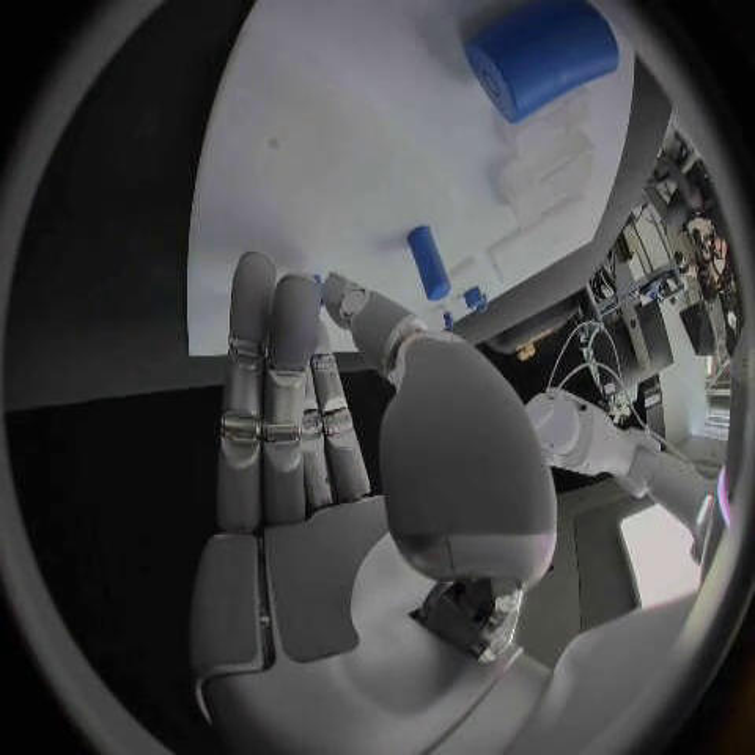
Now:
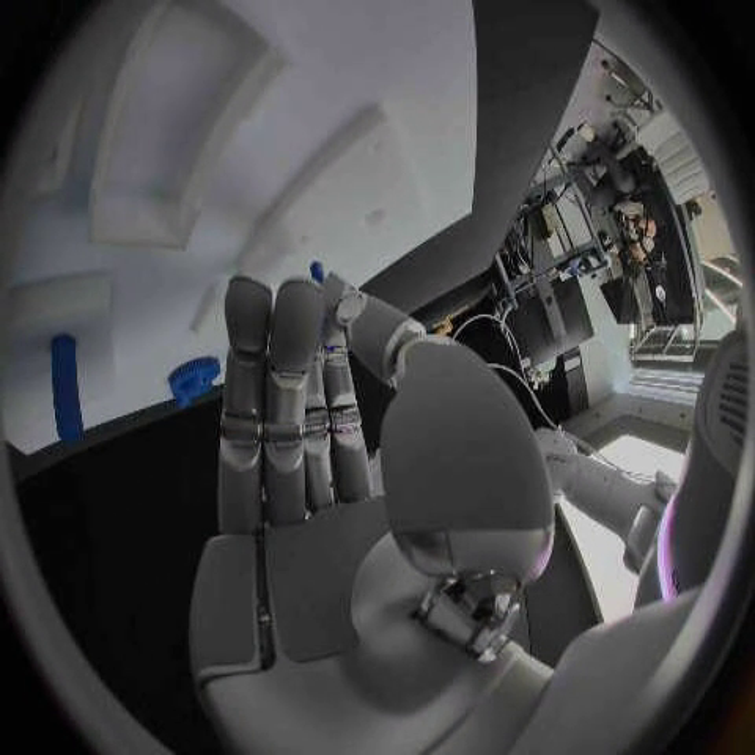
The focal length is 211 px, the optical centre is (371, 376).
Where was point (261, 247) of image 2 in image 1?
[509, 243]
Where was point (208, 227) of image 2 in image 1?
[505, 220]
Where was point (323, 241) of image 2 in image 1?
[528, 249]
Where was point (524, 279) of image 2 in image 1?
[610, 301]
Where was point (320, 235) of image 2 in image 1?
[530, 245]
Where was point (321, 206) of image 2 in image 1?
[541, 229]
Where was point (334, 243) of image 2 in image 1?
[530, 251]
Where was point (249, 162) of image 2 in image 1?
[537, 200]
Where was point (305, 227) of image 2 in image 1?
[529, 238]
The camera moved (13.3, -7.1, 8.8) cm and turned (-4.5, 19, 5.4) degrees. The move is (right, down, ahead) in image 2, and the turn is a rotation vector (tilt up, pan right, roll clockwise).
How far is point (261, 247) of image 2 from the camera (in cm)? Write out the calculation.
Match in image 1: (509, 243)
Lens distortion: too large to triangulate
Estimated depth: about 10.8 cm
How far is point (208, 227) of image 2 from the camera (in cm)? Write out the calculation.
Match in image 1: (505, 220)
Lens distortion: too large to triangulate
Estimated depth: about 7.4 cm
